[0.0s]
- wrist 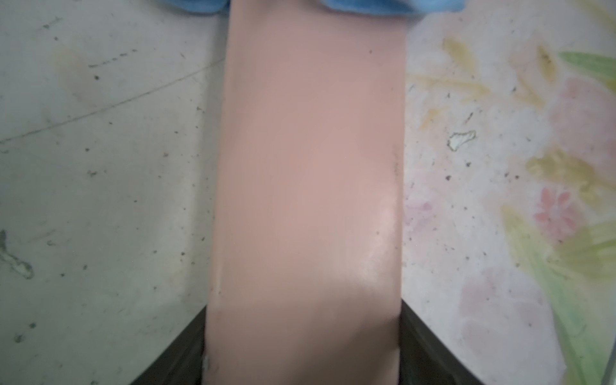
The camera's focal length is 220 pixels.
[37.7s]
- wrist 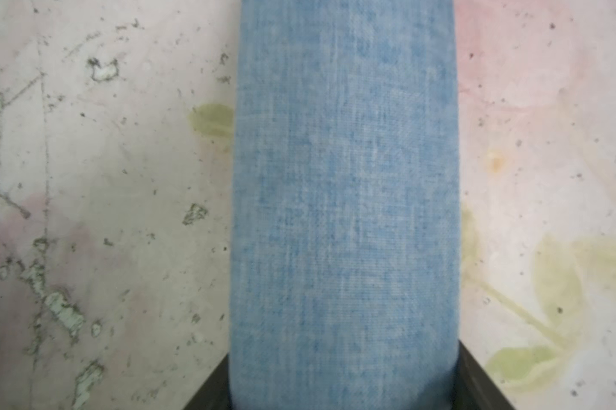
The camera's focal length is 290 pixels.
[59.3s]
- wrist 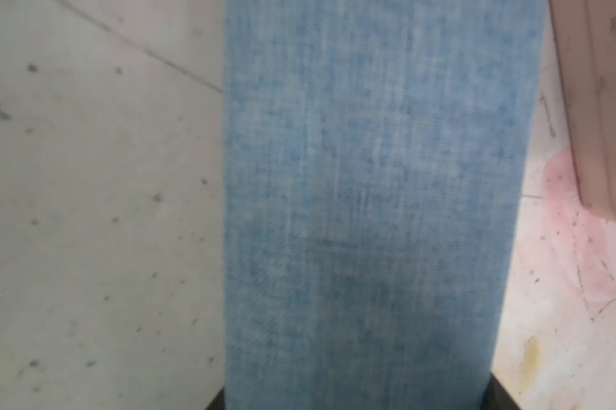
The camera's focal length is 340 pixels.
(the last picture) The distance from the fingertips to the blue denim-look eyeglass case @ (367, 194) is 6 centimeters.
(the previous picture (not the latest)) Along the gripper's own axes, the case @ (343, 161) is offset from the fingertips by 0 centimeters to the left, 6 centimeters up and 0 centimeters forward.
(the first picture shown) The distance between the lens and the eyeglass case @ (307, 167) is 8 centimeters.
